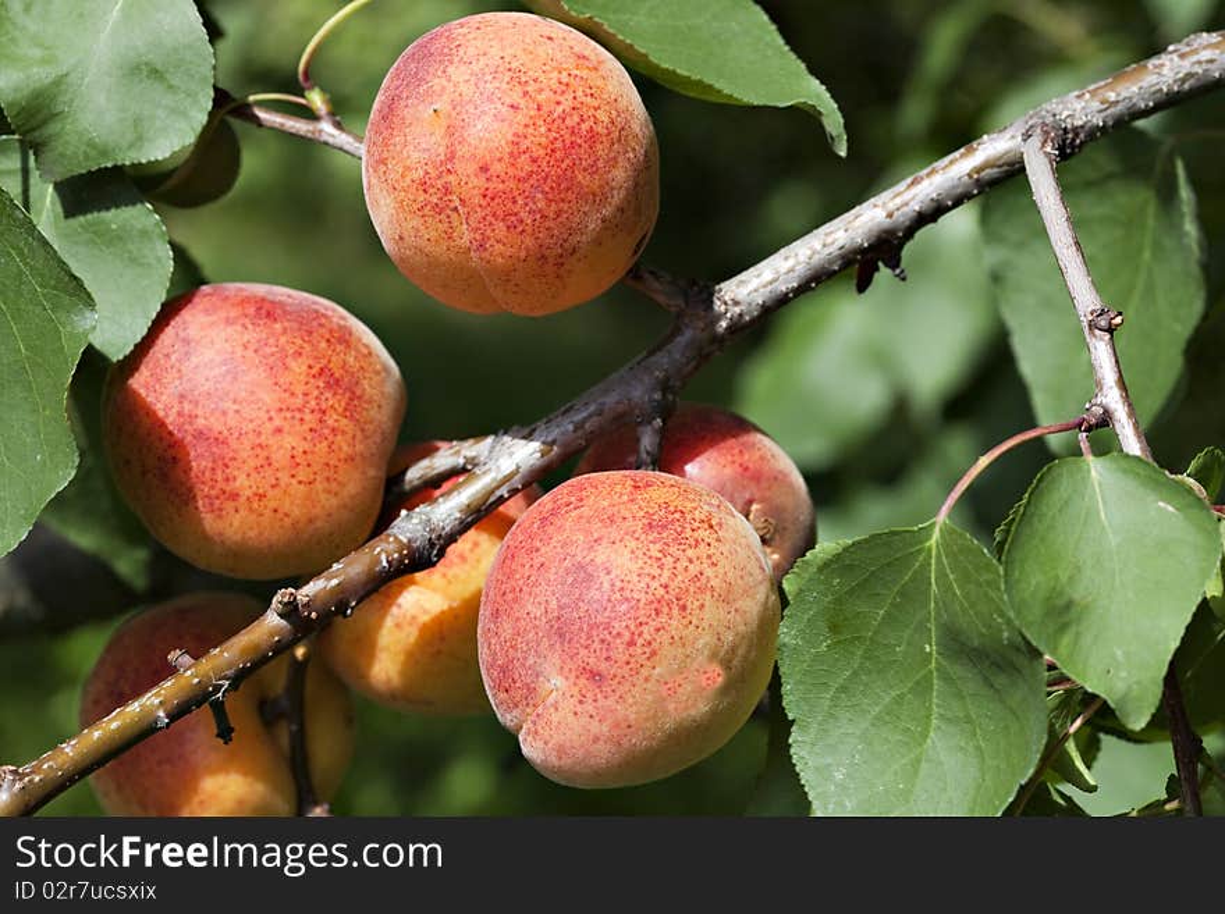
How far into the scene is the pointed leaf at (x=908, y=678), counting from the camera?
13.3 inches
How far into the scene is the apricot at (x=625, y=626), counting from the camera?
13.4 inches
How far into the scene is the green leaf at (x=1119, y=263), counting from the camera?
18.1 inches
